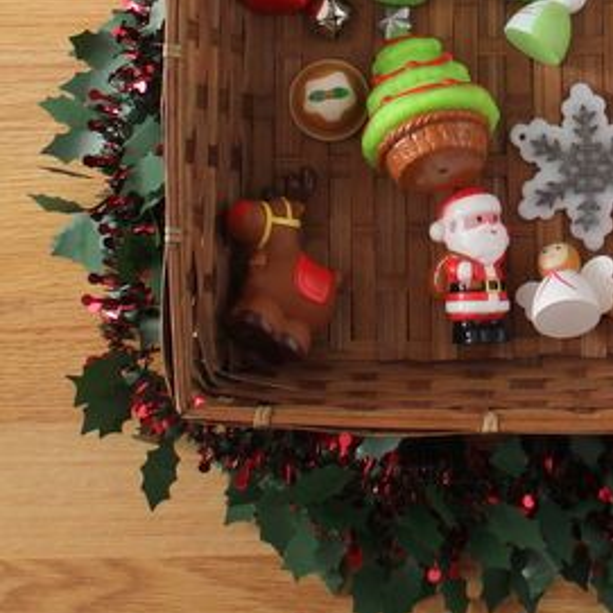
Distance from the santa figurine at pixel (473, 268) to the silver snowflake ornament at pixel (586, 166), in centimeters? 7.3 centimeters
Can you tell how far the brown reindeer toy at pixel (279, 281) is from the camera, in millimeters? 933 millimeters
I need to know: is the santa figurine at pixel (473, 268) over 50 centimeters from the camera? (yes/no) Yes
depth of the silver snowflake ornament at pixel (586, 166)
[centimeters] 97.3 centimeters
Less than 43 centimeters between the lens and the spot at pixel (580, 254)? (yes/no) No
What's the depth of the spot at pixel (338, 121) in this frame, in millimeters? 966 millimeters
